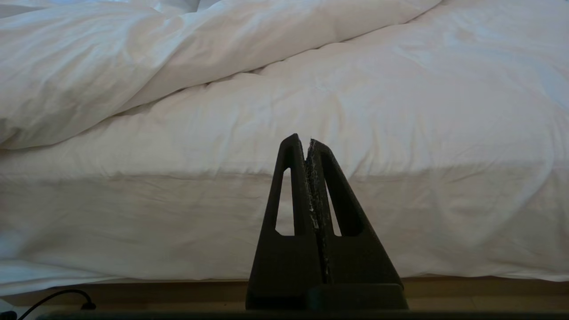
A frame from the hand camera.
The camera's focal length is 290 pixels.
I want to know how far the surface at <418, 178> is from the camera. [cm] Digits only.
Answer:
35.5
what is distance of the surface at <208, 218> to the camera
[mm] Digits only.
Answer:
392
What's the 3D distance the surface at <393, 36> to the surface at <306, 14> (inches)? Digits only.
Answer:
7.5
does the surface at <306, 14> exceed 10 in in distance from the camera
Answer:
yes
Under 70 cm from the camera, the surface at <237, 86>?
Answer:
yes
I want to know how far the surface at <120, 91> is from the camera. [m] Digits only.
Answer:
0.355
